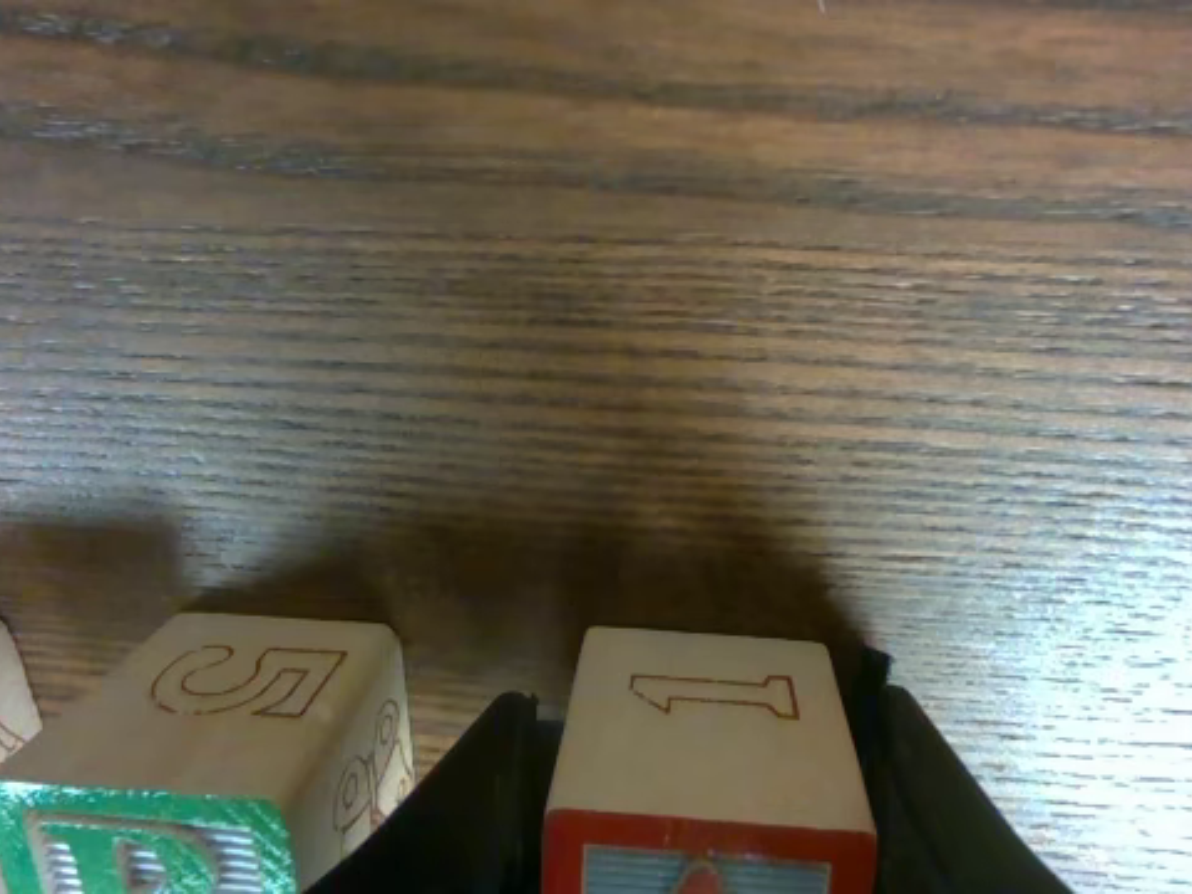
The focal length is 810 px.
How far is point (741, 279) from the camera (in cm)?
8.6
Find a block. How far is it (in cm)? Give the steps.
Location: (704, 795)
Edge pixels: (557, 761), (855, 761)
Size in the image = 855 - 557 = 298 px
Physical size ≈ 2.8 cm
Distance from the camera = focal length * physical size / size in the image = 810 * 2.8 / 298 = 7.6 cm
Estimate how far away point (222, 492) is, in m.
0.098
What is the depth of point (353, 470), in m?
0.096
